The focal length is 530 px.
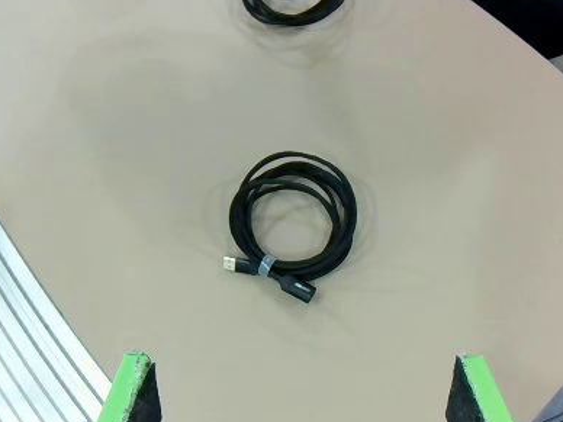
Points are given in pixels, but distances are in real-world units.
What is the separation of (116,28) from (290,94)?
0.255 meters

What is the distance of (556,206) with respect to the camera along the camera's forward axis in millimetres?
508

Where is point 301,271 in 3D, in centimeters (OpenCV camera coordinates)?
(1.8, 5.7, 49.8)

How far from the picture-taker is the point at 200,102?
58.6 cm

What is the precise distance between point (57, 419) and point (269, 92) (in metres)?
0.502

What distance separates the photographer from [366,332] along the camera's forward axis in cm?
48.9

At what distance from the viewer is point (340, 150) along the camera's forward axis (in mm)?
551

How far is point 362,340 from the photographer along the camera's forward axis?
0.487 metres

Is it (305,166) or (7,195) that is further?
(7,195)

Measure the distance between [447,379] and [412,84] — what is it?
316mm

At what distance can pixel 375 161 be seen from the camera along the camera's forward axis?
0.543 metres

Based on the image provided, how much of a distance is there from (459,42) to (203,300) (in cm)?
41.0

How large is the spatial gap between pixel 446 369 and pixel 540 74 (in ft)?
1.164

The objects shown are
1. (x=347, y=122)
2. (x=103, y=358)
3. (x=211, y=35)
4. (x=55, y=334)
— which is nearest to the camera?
(x=103, y=358)

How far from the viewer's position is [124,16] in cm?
64.3

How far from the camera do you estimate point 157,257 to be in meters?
0.533

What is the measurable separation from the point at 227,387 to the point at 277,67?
35.2 cm

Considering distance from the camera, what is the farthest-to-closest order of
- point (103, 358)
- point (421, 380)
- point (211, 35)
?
1. point (211, 35)
2. point (103, 358)
3. point (421, 380)

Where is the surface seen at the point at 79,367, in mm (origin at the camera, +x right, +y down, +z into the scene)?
(-269, 206, 647)

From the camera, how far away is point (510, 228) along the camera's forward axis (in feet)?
1.661

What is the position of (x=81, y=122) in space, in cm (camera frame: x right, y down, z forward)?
(-23.7, -10.6, 59.6)

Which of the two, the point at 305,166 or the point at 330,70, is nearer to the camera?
the point at 305,166

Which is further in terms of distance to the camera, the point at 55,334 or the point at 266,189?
the point at 55,334
